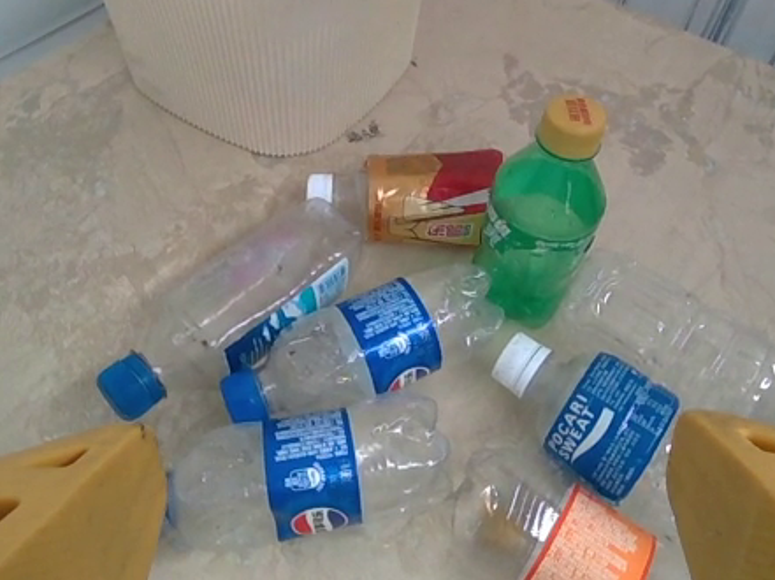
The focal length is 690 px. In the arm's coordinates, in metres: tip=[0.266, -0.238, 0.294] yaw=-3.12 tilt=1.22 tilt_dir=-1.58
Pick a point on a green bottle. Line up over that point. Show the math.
Green bottle: pixel (540, 239)
Where the gripper would land: below the image
Gap right in the image ≈ 0.082 m
Gap up in the image ≈ 0.193 m
Image right, in the arm's axes = (cos(yaw), sin(yaw)) = (cos(-3.12), sin(-3.12)) = (-1.000, -0.022)
Image up, in the arm's axes = (-sin(yaw), cos(yaw)) = (0.022, -1.000)
Move = gap right × image right + gap up × image up = 0.082 × (-1.000, -0.022) + 0.193 × (0.022, -1.000) = (-0.078, -0.195) m
New position = tip + move = (0.266, -0.238) + (-0.078, -0.195) = (0.188, -0.433) m
Distance to move = √((-0.078)² + (-0.195)²) = 0.210 m
Lined up before moving (within 0.02 m)? 0.210 ≥ 0.02, so no
